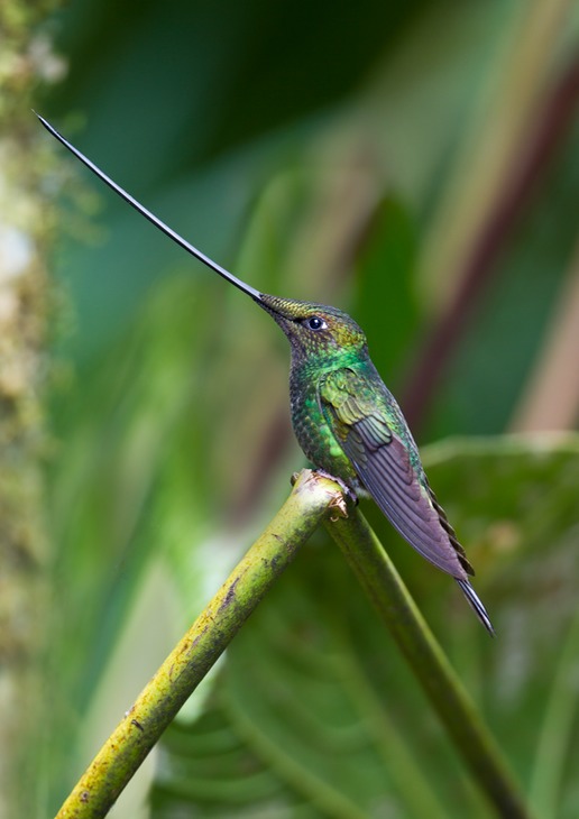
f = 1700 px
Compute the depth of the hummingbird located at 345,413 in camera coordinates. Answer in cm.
48.9 centimeters
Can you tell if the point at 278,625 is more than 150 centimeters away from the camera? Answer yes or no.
No
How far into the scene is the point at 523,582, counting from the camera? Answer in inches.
24.8 inches
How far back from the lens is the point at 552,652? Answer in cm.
64.1 centimeters
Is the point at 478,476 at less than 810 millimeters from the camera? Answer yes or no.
Yes
